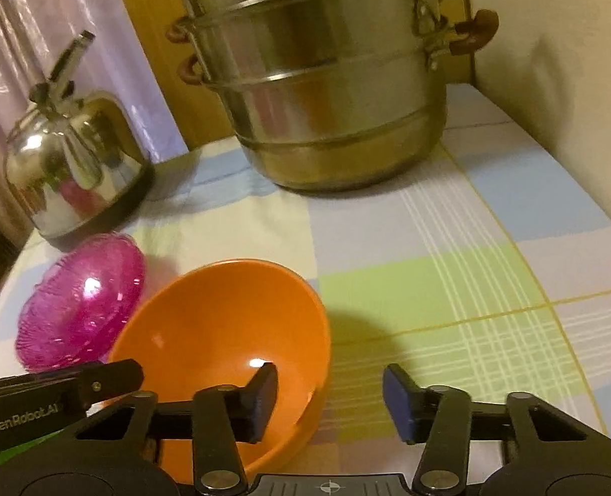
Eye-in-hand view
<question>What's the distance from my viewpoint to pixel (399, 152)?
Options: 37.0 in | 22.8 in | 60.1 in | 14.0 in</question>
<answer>14.0 in</answer>
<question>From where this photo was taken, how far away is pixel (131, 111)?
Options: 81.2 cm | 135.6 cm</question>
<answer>135.6 cm</answer>
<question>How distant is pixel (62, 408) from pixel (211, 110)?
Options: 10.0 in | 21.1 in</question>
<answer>21.1 in</answer>
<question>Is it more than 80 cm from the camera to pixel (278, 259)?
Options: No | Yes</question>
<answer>No</answer>
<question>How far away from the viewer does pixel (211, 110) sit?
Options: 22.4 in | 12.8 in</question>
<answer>22.4 in</answer>
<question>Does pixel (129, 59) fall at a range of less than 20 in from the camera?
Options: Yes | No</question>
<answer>No</answer>
